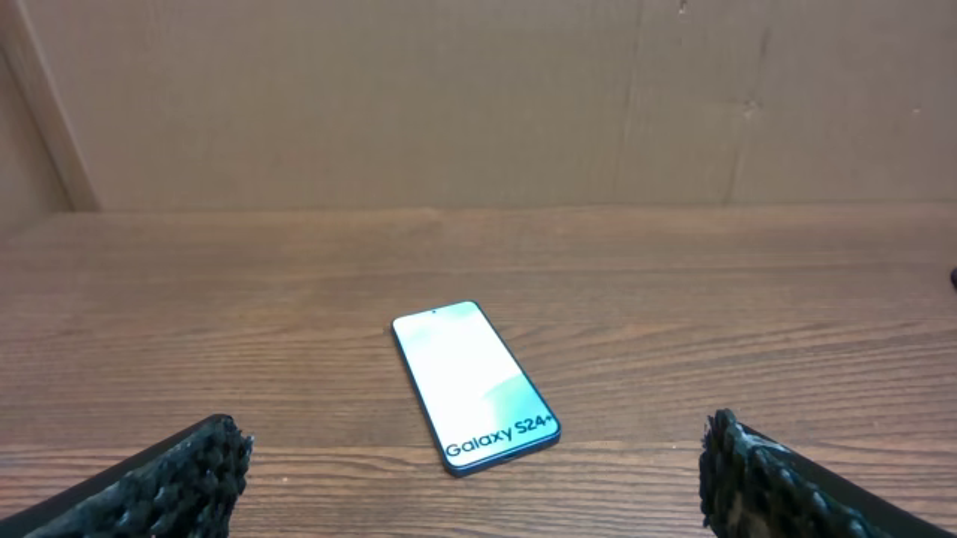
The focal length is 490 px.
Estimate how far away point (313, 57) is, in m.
0.542
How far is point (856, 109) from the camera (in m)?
0.568
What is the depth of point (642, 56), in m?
0.541
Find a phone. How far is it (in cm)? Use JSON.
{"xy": [494, 420], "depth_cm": 30.5}
